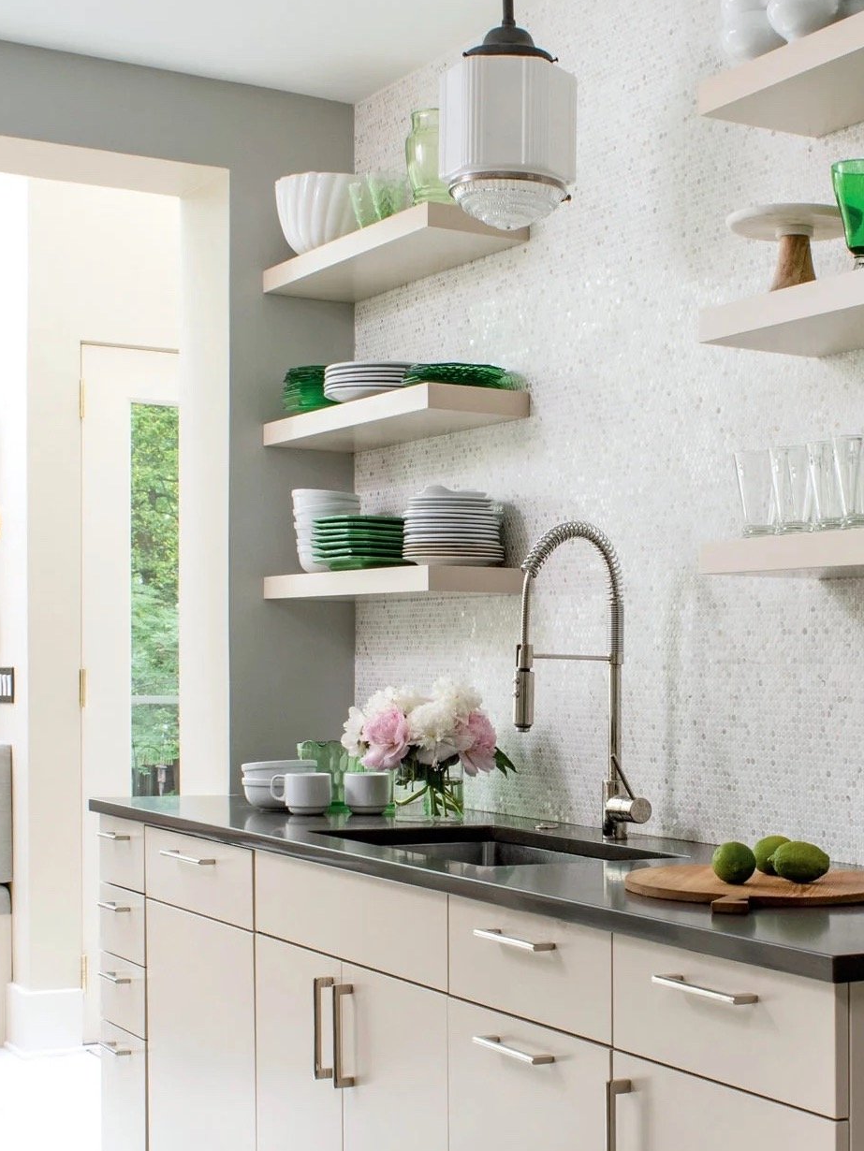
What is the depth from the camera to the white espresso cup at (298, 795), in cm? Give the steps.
Edge pixels: (272, 786), (331, 786)
Actual size across the view: about 11.7 cm
Size in pixels = 331 - 272 = 59 px
Focal length: about 1740 px
Distance = focal length * actual size / size in pixels = 1740 * 11.7 / 59 = 345.1 cm
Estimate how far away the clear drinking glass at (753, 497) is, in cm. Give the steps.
Edge pixels: (752, 450), (760, 535)
Actual size across the view: about 12.3 cm
Size in pixels = sqrt((760 - 752)^2 + (535 - 450)^2) = 85 px
Distance = focal length * actual size / size in pixels = 1740 * 12.3 / 85 = 251.8 cm
